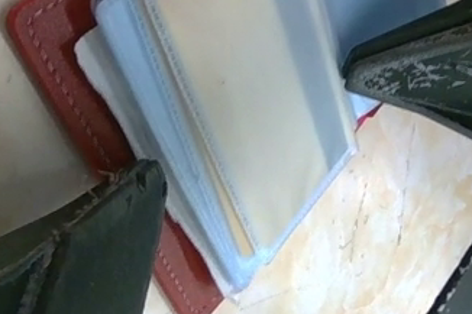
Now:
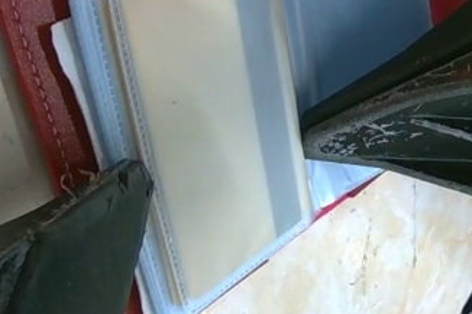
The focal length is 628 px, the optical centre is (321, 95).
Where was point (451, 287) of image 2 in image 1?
[427, 274]
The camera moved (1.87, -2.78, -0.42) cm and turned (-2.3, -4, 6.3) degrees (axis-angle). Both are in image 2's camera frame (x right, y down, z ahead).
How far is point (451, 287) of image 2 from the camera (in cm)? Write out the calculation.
In image 1: (427, 274)
Lens distortion: small
Without the rotation = (427, 274) rotated by (2.3, 4, -6.3) degrees = (489, 234)
Parallax in y = 234 − 287 = -53 px
Pixels from centre = 234 − 95 = 139 px
Depth = (focal length × move down − pixels from centre × move ahead) / parallax = (628 × (-2.78) − 139 × (-0.42)) / (-53) = (-1745.84 − (-58.38)) / (-53) = -1687.46 / (-53) = 31.8 cm
